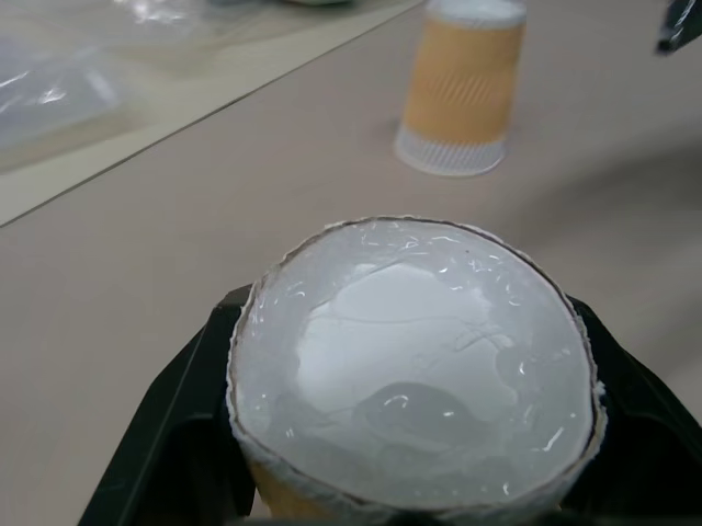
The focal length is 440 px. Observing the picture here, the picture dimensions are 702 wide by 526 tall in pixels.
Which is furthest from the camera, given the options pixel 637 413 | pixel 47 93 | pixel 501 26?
pixel 47 93

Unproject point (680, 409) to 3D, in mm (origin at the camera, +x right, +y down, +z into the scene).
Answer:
(48, 21, 61)

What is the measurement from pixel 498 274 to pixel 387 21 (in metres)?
0.491

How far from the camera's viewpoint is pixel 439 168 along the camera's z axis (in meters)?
0.263

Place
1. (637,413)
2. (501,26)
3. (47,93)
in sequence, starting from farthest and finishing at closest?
(47,93), (501,26), (637,413)

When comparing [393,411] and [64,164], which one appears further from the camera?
[64,164]

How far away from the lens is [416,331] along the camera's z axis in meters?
0.067

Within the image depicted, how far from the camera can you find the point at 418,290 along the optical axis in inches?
2.82

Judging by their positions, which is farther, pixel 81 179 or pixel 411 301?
pixel 81 179

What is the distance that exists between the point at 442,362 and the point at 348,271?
0.071 ft

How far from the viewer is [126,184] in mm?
248

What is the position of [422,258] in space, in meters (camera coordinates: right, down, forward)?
(0.012, -0.001, 0.075)

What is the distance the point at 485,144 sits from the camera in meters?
0.255

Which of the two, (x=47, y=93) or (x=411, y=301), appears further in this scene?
(x=47, y=93)

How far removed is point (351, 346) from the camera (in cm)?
6.6

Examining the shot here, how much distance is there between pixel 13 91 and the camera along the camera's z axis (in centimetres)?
26.7

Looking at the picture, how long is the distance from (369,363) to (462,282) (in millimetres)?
21

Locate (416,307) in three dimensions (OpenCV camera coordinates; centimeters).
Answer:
(1.1, 0.7, 7.0)

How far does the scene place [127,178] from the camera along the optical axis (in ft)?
0.829

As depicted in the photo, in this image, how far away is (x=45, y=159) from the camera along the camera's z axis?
0.265 m

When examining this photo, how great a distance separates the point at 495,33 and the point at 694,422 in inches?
8.48

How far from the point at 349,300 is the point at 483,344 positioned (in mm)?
22
